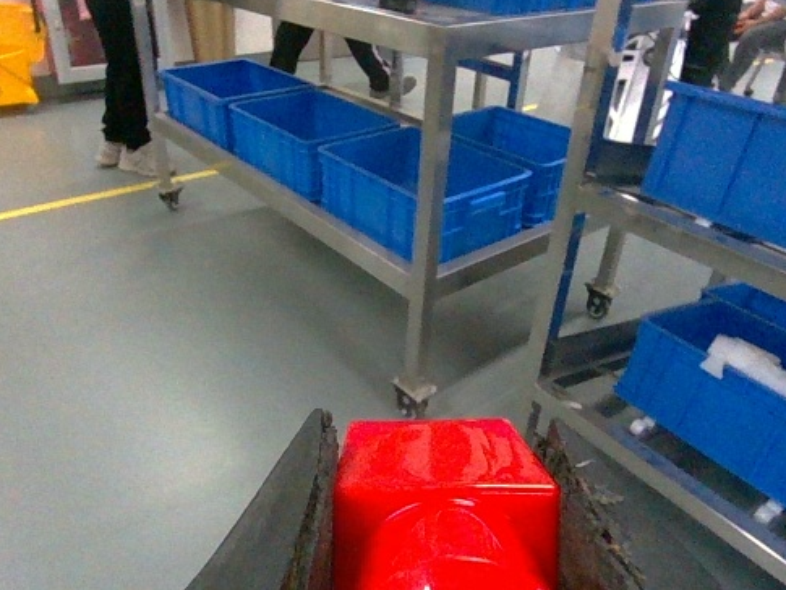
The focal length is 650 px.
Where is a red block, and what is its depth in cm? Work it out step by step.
Position in the image: (444, 503)
Edge pixels: (336, 544), (556, 544)
Span in the image = 556 - 336 = 220 px
Physical span ≈ 3.0 cm
Distance from the camera = focal length · physical span / span in the image = 650 · 3.0 / 220 = 8.9 cm
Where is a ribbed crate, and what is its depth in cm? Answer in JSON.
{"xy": [501, 127], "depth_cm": 195.2}
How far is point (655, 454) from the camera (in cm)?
113.3
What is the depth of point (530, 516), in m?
0.087
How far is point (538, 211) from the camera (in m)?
1.603
